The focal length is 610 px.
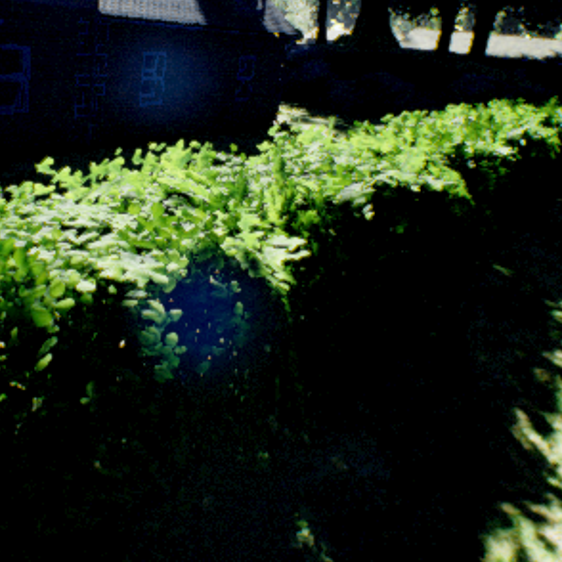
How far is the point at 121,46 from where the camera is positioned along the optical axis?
15.3 m

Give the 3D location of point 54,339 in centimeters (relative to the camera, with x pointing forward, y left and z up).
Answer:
(269, 103, -26)

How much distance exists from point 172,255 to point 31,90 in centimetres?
1205

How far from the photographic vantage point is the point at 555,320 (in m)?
9.57

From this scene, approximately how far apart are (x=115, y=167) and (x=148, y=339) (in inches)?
78.8

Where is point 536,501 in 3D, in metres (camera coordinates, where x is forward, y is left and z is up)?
(6.17, -2.12, -1.83)

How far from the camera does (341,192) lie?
5890 millimetres

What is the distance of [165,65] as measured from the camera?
1713 centimetres

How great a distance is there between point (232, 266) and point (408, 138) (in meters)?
4.51

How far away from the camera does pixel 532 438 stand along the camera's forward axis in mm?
7043

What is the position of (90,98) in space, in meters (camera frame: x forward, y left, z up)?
(14.89, 4.99, 4.77)

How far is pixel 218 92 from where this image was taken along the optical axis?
19.9m

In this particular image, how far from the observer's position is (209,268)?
4.36 m

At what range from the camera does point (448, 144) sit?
27.9 ft

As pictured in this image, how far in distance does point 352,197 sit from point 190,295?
8.39 feet

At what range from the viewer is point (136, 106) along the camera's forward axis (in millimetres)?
16657
